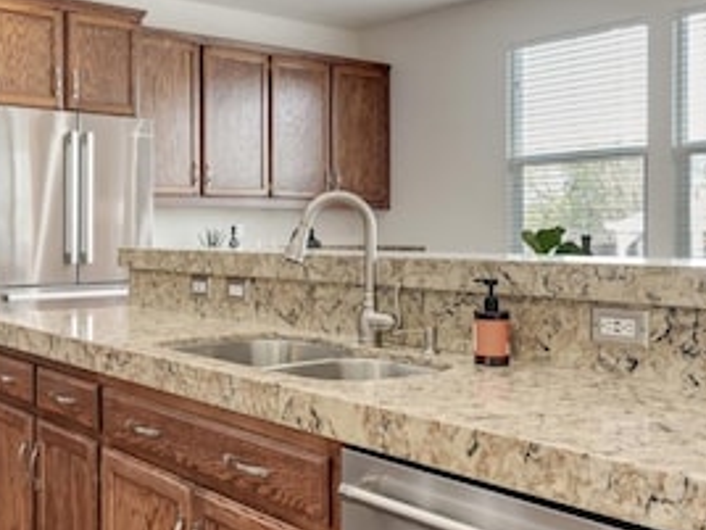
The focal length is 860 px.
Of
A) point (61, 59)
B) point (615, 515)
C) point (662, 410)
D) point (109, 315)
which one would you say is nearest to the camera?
point (615, 515)

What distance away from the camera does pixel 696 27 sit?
16.0 feet

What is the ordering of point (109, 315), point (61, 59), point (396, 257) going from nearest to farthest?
point (396, 257) < point (109, 315) < point (61, 59)

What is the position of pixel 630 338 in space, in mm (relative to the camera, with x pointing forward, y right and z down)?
(1826, 521, 143)

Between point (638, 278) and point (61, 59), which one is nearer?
point (638, 278)

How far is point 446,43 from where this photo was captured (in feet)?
19.4

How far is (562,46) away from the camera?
542 cm

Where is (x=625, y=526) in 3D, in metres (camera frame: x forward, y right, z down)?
(1.18, 0.33, 0.33)

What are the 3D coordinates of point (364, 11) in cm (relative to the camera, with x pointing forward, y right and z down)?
(589, 5, -169)

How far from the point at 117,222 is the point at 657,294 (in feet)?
10.0

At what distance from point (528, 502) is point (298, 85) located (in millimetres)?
4702

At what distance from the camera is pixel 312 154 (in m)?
5.77

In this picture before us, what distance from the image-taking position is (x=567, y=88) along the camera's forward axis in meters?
5.40

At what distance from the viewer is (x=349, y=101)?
5992 mm

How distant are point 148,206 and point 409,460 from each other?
330 cm

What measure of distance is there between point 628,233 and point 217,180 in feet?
7.70

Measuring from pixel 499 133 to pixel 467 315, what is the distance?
3762 mm

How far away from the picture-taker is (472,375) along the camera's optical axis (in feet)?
5.93

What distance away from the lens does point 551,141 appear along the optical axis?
548 cm

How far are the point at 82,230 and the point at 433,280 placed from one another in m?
2.47

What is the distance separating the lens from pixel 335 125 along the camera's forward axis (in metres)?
5.91

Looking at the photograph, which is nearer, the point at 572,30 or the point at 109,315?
the point at 109,315

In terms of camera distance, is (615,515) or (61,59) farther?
(61,59)
